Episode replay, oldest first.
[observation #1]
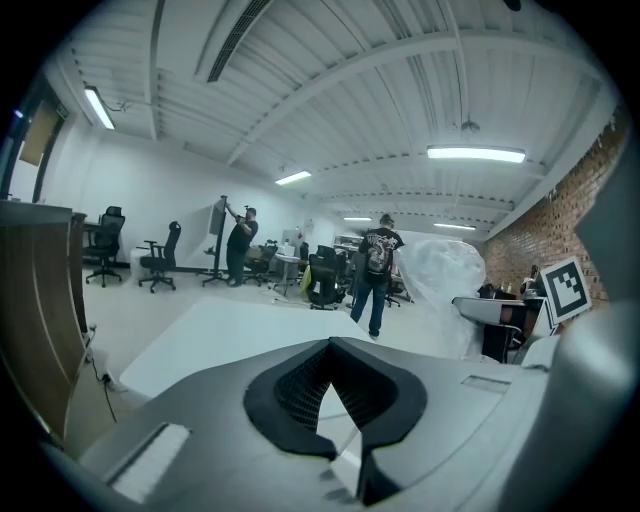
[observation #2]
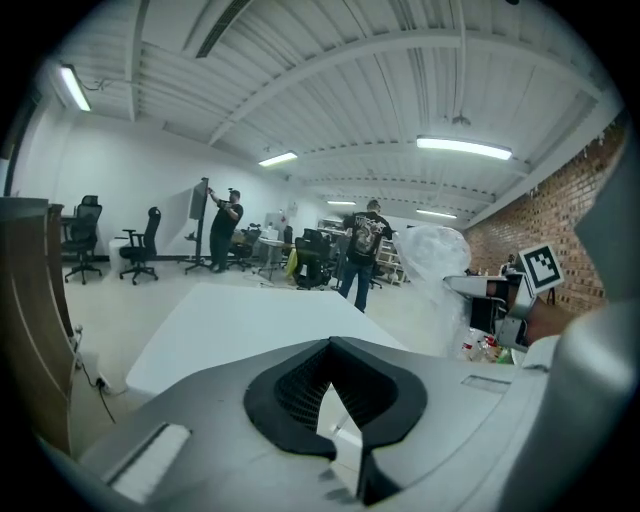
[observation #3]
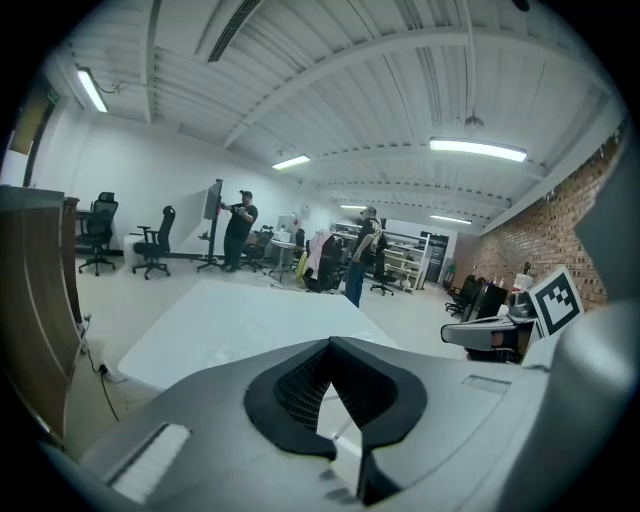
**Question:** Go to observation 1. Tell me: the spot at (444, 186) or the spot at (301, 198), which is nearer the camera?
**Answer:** The spot at (444, 186), it seems.

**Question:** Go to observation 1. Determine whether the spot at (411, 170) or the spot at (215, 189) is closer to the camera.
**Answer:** The spot at (411, 170), I think.

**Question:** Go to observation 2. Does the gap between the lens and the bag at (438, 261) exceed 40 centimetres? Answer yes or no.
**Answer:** No.

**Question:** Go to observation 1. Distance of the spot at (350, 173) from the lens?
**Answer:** I'd estimate 266 centimetres.

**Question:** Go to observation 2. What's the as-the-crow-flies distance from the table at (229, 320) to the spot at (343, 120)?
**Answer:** Looks like 260 centimetres.

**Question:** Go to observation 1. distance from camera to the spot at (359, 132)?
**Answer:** It's 172 centimetres away.

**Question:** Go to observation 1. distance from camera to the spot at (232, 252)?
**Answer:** Roughly 264 centimetres from the viewpoint.

